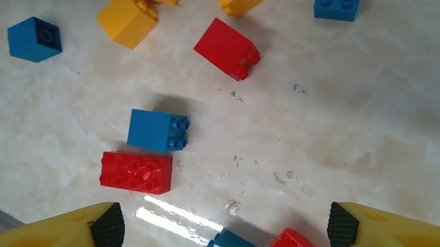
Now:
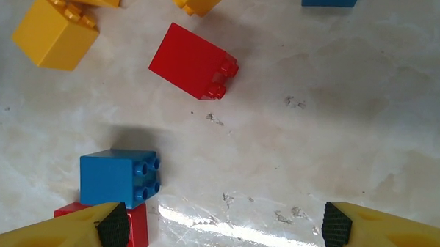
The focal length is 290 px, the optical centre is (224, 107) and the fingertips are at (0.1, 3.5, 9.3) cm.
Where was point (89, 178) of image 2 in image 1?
[136, 127]
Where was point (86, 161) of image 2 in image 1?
[136, 113]
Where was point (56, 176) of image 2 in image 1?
[106, 128]
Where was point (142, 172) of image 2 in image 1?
[176, 126]
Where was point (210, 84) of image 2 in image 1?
[237, 65]
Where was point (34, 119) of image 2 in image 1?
[97, 83]
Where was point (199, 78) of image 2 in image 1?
[230, 60]
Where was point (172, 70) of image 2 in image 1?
[211, 51]
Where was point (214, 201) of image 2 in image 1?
[227, 160]
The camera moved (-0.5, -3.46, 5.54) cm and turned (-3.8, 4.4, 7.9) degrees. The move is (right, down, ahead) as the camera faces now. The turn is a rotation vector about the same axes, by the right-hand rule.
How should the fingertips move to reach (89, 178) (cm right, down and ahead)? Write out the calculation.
Same point in image 1: (136, 127)
Lens distortion: small
With the camera's turn undone = (136, 127) rotated by (3.8, -4.4, -7.9) degrees = (114, 122)
Shift in y = 122 − 178 = -56 px
Pixels from centre = 122 − 107 = 15 px
Depth = (focal length × move down − pixels from centre × move ahead) ÷ shift = (290 × (-3.46) − 15 × 5.54) ÷ (-56) = (-1003.4 − 83.1) ÷ (-56) = -1086.5 ÷ (-56) = 19.4 cm
Right of the camera = (x − centre x) × depth ÷ focal length = (89 − 224) × 19.4 ÷ 290 = -9.0 cm
Down from the camera = (y − centre y) × depth ÷ focal length = (178 − 107) × 19.4 ÷ 290 = 4.7 cm
Offset = (right, down, depth) − fingertips = (-9.0, 4.7, 19.4) − (0.1, 3.5, 9.3) = (-9.1, 1.2, 10.1) cm
Between the fingers? no
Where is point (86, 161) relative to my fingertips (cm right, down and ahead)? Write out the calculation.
Same point in image 1: (136, 113)
Lens distortion: small
With the camera's turn undone = (136, 113) rotated by (3.8, -4.4, -7.9) degrees = (112, 108)
Shift in y = 108 − 161 = -53 px
Pixels from centre = 108 − 107 = 1 px
Depth = (focal length × move down − pixels from centre × move ahead) ÷ shift = (290 × (-3.46) − 1 × 5.54) ÷ (-53) = (-1003.4 − 5.54) ÷ (-53) = -1008.94 ÷ (-53) = 19.0 cm
Right of the camera = (x − centre x) × depth ÷ focal length = (86 − 224) × 19.0 ÷ 290 = -9.0 cm
Down from the camera = (y − centre y) × depth ÷ focal length = (161 − 107) × 19.0 ÷ 290 = 3.5 cm
Offset = (right, down, depth) − fingertips = (-9.0, 3.5, 19.0) − (0.1, 3.5, 9.3) = (-9.1, 0.0, 9.7) cm
Between the fingers? no
